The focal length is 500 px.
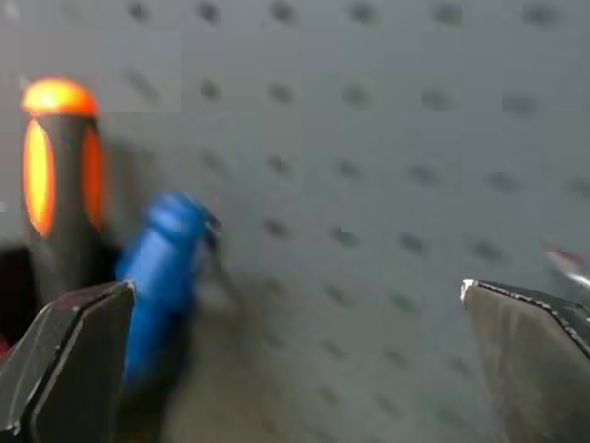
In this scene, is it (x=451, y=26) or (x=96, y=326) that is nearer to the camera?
(x=96, y=326)

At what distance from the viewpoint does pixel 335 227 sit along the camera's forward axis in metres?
0.196

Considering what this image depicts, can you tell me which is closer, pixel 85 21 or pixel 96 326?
pixel 96 326

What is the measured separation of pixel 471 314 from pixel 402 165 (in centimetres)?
8.6

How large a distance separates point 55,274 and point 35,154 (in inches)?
1.61

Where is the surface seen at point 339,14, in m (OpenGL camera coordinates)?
(0.015, 0.069, -0.171)

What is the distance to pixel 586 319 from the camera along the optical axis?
80mm

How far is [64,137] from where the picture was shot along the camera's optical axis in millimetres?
161

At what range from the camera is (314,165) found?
7.46 inches

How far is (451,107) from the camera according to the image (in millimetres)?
174

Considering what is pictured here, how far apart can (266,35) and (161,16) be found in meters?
0.041

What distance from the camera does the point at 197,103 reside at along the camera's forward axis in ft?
0.629

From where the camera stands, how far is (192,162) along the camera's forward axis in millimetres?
200

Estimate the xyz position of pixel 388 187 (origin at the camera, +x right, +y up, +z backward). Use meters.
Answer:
(0.034, 0.012, -0.185)

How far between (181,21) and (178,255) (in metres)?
0.086

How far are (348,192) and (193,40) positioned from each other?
80 mm

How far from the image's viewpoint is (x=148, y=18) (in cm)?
18.4

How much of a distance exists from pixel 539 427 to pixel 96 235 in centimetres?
14.4

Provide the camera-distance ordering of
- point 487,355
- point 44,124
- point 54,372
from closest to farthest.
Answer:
point 54,372 → point 487,355 → point 44,124

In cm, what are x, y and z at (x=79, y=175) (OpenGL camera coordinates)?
(-7.3, 1.6, -16.4)

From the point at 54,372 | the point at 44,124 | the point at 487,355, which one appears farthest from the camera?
the point at 44,124

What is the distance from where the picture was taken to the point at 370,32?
17.1 centimetres
